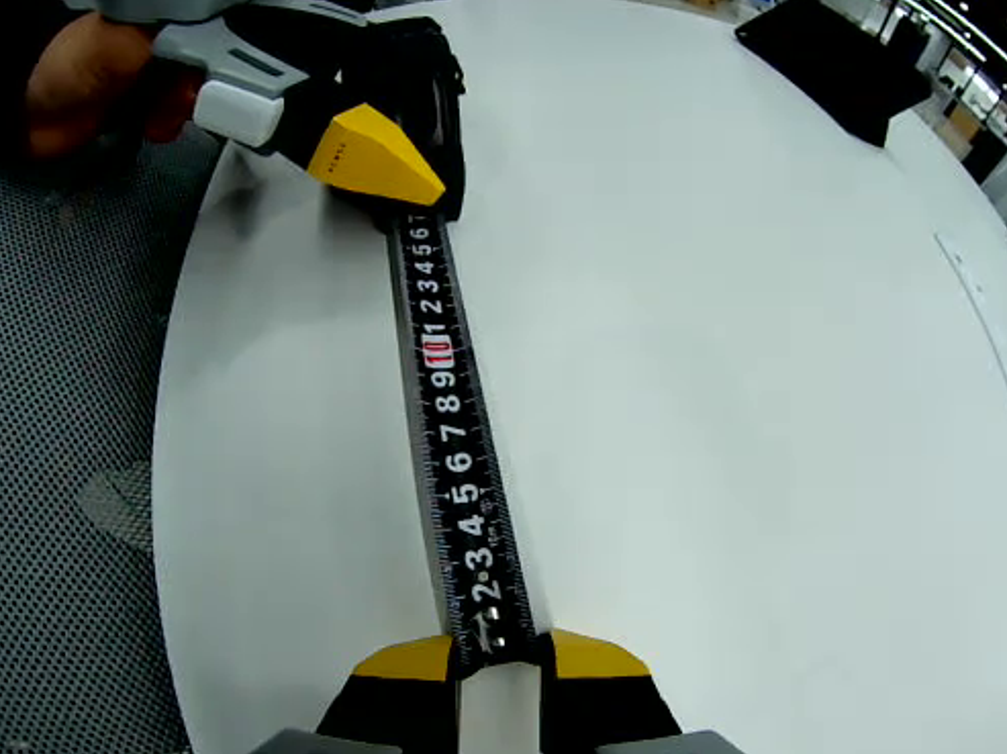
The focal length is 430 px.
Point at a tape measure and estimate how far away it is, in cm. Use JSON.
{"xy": [458, 470], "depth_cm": 12.6}
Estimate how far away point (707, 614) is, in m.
0.129
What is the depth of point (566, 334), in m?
0.162
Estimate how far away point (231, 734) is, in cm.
10.9
